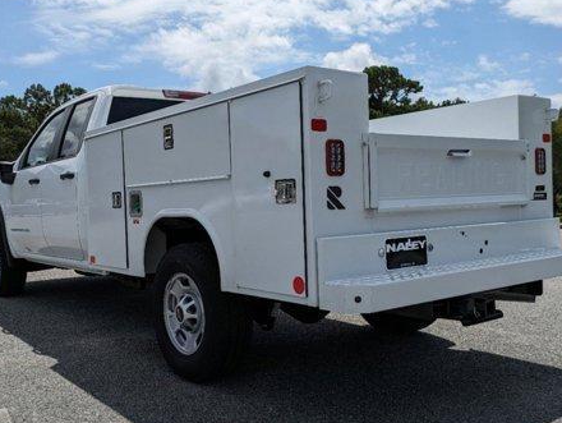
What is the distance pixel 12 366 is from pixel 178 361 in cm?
148

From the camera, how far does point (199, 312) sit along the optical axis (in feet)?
15.2

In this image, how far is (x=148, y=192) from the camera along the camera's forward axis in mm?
5028

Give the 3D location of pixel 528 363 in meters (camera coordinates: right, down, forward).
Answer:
(1.88, 1.15, 5.13)

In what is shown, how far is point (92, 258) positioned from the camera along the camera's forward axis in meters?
5.99

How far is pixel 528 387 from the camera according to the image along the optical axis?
4.55 m

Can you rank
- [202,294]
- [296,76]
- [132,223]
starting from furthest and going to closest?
[132,223]
[202,294]
[296,76]

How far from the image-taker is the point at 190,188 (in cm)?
457

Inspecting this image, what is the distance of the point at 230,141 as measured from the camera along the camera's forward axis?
13.7ft

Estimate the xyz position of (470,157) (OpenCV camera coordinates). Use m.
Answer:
(1.29, -0.37, 4.59)

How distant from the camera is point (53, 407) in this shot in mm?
4302

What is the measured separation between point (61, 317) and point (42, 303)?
1.00 meters

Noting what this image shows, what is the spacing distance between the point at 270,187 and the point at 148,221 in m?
1.48

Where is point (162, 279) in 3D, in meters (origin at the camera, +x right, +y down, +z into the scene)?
(-0.85, 0.49, 4.85)

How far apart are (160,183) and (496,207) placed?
241cm

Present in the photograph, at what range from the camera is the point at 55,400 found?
174 inches

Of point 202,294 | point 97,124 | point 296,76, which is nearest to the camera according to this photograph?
point 296,76

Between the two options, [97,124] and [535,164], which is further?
[97,124]

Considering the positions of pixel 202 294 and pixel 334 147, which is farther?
pixel 202 294

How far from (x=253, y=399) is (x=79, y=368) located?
1.57 m

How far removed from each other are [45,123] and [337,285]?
4.99 m

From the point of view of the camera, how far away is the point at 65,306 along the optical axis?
25.9 ft

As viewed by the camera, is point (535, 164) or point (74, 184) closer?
point (535, 164)
